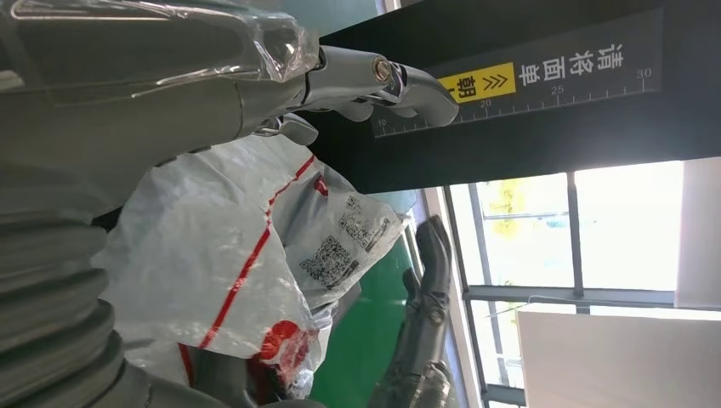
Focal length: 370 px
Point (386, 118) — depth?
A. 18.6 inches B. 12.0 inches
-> B. 12.0 inches
